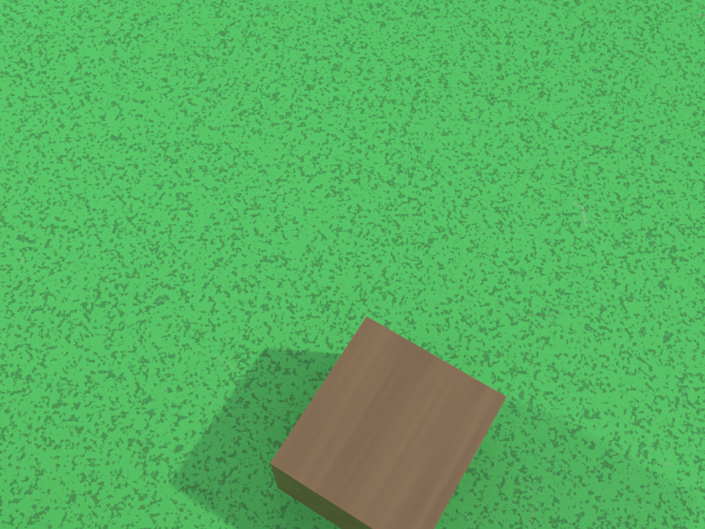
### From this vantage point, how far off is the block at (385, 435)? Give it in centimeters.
about 19.1 cm

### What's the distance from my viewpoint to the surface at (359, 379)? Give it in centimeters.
about 19.7 cm

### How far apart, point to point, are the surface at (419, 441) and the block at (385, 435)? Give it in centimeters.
about 0.8 cm

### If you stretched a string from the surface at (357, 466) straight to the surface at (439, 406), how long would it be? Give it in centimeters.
about 2.3 cm

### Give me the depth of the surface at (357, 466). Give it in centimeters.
about 18.8 cm

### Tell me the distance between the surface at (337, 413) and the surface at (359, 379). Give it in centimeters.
about 1.0 cm

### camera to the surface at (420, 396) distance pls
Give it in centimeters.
about 19.5 cm

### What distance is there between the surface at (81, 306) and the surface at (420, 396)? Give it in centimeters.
about 10.0 cm

